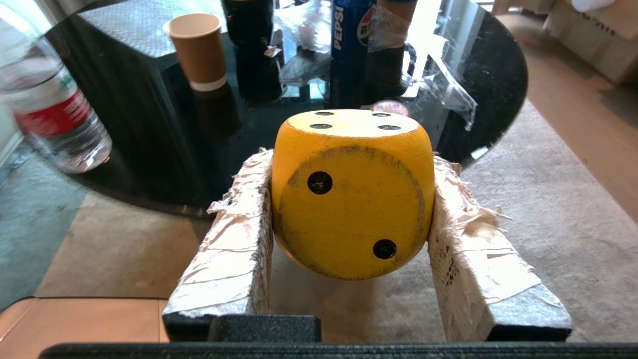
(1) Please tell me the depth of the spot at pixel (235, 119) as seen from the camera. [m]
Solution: ~0.465 meters
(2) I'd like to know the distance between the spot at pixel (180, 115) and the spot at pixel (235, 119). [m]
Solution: ~0.082 meters
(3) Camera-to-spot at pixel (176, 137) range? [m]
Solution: ~0.438 meters
